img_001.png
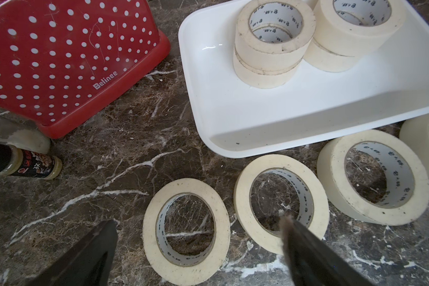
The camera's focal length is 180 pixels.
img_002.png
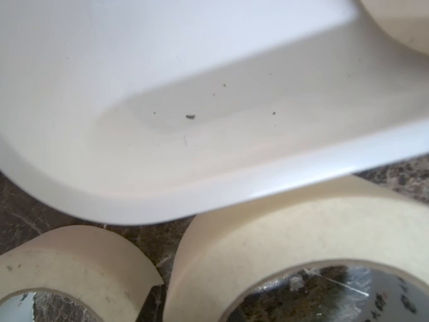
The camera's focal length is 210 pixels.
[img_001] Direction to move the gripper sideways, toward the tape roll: right.
